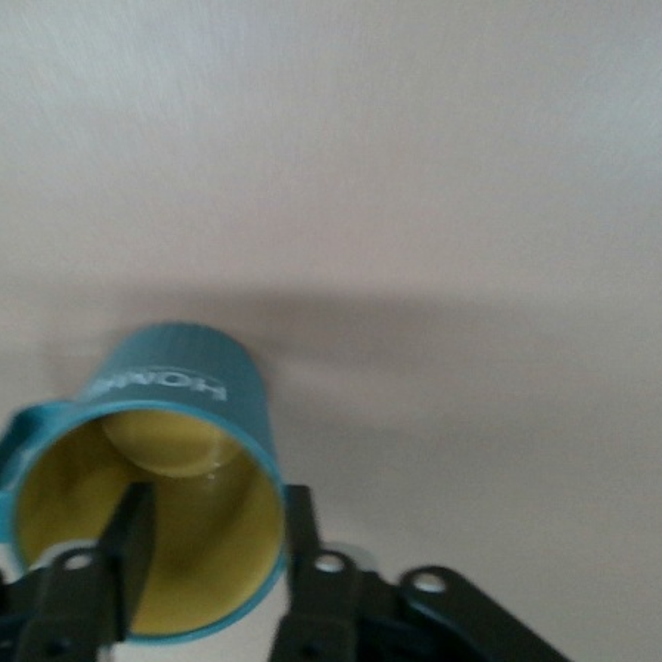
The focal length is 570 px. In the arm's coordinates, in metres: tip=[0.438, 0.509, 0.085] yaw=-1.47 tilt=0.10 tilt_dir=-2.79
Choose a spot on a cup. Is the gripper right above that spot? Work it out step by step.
Cup: at (201, 466)
Spot straight below the gripper: (227, 397)
Gap right in the picture ≈ -0.011 m
Gap up in the picture ≈ -0.024 m
Picture right, in the arm's axes = (cos(yaw), sin(yaw)) = (cos(-1.47), sin(-1.47)) = (0.101, -0.995)
Picture up, in the arm's axes = (-sin(yaw), cos(yaw)) = (0.995, 0.101)
Move = gap right · picture right + gap up · picture up = -0.011 · (0.101, -0.995) + (-0.024) · (0.995, 0.101) = (-0.025, 0.009) m
New position = tip + move = (0.438, 0.509) + (-0.025, 0.009) = (0.413, 0.518) m
Distance to move = √((-0.025)² + 0.009²) = 0.027 m
Lined up (within 0.02 m)? 0.027 ≥ 0.02, so no
